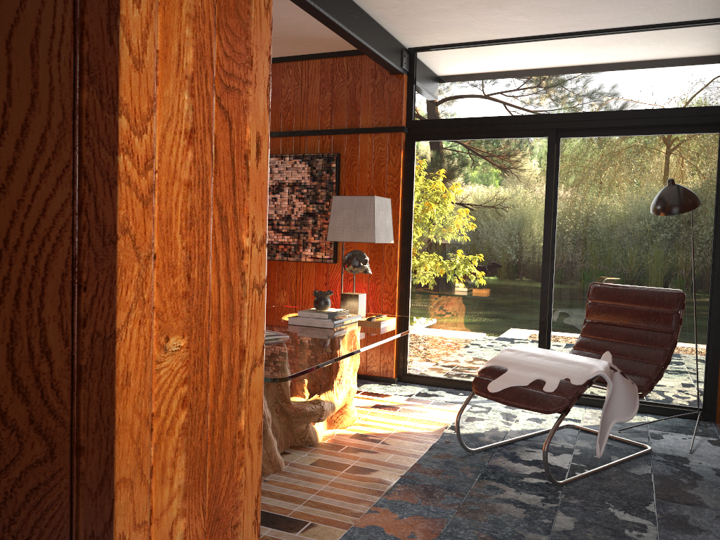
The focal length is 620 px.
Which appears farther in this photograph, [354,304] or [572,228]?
[572,228]

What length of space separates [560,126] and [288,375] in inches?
120

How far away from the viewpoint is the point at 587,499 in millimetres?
2749

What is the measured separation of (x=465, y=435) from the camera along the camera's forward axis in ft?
11.8

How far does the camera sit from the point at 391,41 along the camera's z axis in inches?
175

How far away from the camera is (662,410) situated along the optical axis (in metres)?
4.15

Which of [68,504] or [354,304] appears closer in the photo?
[68,504]

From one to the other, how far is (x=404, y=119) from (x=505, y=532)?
3.20 m

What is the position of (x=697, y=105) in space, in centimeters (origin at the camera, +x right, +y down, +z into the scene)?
(218, -106, 402)

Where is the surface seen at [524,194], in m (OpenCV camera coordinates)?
(1.18, -0.54, 4.47)

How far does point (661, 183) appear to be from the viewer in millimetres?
4154

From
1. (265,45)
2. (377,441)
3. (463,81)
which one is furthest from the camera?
(463,81)

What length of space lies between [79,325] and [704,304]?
426 centimetres

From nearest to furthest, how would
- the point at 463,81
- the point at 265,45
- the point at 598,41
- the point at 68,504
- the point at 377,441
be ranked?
the point at 68,504
the point at 265,45
the point at 377,441
the point at 598,41
the point at 463,81

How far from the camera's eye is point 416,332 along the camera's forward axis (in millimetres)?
4831

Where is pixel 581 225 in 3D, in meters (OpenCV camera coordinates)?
(1.55, -0.31, 4.37)

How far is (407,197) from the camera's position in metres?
4.80

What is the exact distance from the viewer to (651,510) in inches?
105

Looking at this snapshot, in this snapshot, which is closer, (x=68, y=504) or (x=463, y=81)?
(x=68, y=504)

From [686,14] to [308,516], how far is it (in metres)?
3.70

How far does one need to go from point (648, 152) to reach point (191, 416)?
13.4 ft

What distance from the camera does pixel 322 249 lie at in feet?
16.3

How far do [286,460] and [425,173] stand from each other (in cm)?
252
